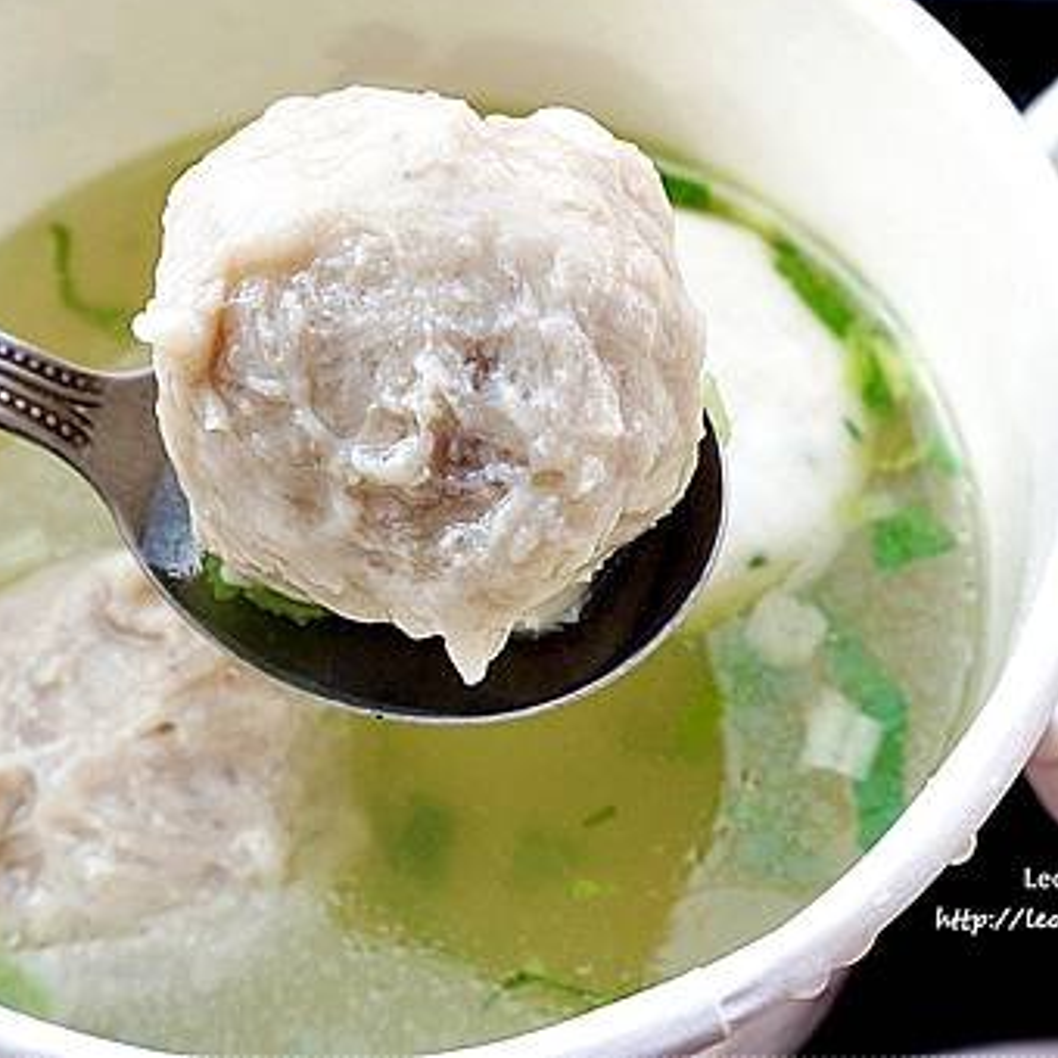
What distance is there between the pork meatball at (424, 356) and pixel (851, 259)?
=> about 77 millimeters
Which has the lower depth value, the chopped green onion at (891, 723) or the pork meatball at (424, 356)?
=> the pork meatball
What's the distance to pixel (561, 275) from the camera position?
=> about 251 millimeters
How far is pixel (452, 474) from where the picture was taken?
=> about 252 millimeters
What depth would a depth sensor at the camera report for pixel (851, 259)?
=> about 315 millimeters
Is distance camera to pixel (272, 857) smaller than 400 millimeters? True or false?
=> true
